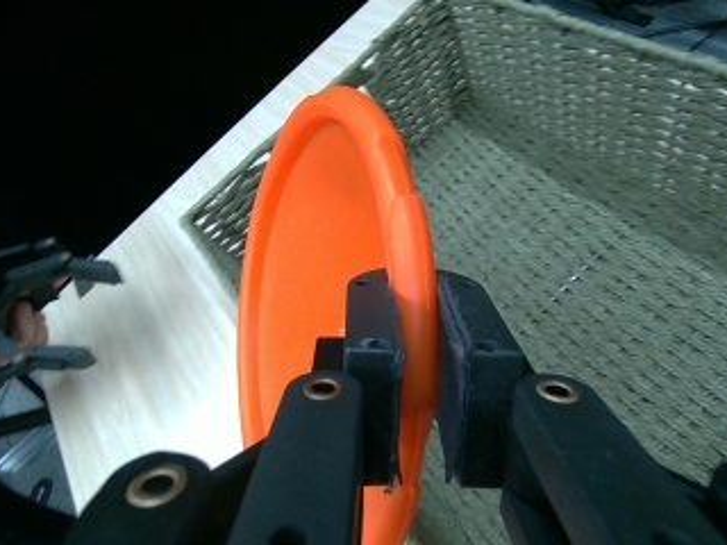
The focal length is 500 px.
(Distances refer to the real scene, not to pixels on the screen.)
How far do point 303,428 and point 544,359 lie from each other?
288 millimetres

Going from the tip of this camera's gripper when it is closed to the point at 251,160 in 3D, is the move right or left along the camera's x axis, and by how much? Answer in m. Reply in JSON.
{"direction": "left", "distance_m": 0.090}

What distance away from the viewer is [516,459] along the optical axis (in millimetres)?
71

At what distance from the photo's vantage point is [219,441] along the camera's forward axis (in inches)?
15.65

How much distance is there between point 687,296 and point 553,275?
3.13 inches

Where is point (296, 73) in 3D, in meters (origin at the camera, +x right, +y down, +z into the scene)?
(-0.079, -0.236, 0.584)

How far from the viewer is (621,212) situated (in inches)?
13.50

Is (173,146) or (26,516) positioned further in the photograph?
(173,146)

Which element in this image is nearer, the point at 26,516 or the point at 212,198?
the point at 212,198

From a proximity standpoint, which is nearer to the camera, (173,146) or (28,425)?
(173,146)

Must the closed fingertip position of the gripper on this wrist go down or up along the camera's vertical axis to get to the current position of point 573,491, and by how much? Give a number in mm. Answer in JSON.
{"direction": "down", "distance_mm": 17}

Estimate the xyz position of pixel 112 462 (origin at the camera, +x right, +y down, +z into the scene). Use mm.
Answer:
(-223, 169, 435)

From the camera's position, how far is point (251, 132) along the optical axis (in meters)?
0.568

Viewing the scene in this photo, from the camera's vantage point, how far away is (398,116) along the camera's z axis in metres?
0.409

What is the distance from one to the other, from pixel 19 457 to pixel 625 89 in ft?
5.811

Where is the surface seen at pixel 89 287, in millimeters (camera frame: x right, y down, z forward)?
(-314, 17, 562)

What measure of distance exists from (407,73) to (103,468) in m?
0.428

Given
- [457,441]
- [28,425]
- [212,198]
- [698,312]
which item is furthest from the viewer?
[28,425]

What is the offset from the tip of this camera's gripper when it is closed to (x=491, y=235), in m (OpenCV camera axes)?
(0.090, -0.035, 0.265)

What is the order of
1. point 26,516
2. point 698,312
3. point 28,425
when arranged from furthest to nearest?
point 28,425 → point 26,516 → point 698,312

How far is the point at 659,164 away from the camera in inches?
12.45

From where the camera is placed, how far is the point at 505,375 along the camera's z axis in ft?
0.243

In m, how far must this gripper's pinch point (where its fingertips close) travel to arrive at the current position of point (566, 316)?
0.250

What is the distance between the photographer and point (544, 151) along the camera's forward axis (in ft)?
1.284

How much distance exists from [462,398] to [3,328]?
43.5cm

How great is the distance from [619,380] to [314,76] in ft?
1.470

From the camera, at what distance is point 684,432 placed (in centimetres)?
27.3
